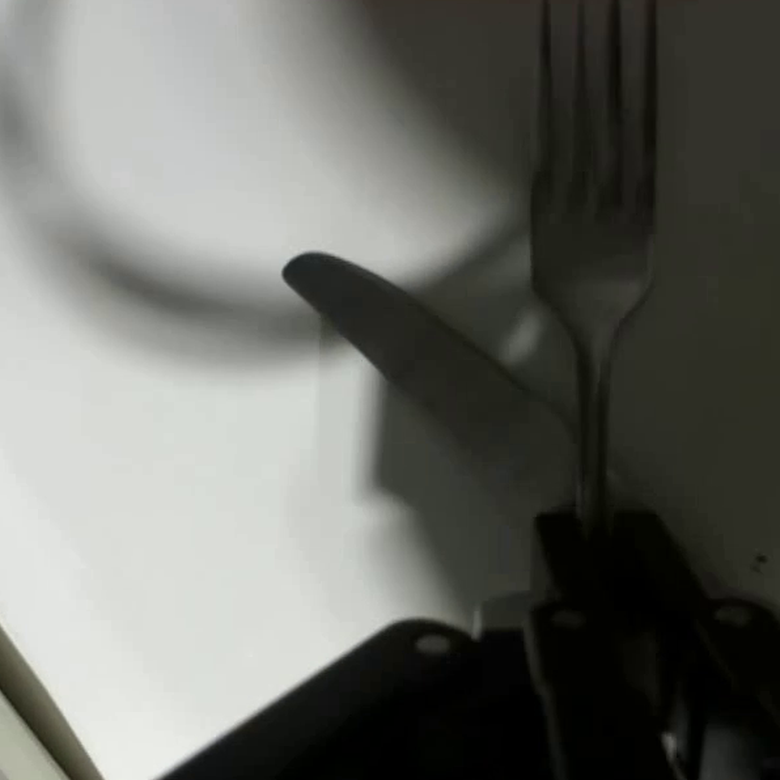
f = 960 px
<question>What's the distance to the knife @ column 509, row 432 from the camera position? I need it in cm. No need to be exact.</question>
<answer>18 cm</answer>
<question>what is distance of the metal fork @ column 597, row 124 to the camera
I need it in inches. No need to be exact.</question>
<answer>7 in</answer>
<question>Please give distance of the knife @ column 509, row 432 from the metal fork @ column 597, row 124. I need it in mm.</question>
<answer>58 mm</answer>
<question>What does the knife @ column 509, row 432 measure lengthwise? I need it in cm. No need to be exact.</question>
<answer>7 cm</answer>
